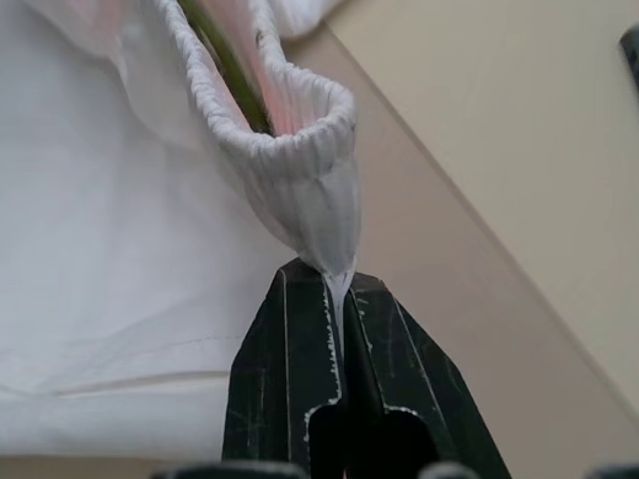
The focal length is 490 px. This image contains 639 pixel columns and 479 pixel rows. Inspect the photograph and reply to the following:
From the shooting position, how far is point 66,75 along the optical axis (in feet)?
0.764

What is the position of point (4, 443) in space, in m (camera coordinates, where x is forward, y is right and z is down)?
(0.140, -0.096, 0.063)

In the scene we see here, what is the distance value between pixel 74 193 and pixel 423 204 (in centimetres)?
18.3

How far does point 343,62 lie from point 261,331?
28.0 cm

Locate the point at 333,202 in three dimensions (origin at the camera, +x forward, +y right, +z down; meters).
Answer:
(0.072, 0.002, -0.005)

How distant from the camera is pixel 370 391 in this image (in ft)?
0.199

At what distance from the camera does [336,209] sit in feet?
0.239

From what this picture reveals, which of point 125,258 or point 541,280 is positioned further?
point 541,280

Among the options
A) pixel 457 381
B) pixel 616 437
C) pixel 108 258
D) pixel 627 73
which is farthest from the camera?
pixel 627 73

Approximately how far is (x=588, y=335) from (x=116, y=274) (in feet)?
0.811

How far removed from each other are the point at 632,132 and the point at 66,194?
38.9cm

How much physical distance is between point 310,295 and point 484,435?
29 mm

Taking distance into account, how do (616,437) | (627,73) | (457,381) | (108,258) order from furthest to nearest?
(627,73), (616,437), (108,258), (457,381)

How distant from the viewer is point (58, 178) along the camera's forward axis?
0.213 meters

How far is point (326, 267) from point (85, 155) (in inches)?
7.37

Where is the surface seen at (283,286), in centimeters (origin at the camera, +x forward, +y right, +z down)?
(7.3, -0.5, 0.7)

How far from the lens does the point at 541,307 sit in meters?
0.274

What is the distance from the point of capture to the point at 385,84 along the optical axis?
319 mm

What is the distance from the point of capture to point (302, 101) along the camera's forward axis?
3.12 inches

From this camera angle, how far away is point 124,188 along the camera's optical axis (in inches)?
7.94

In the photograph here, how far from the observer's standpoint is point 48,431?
13.7cm

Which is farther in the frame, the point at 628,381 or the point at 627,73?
the point at 627,73

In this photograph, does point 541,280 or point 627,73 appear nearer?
point 541,280
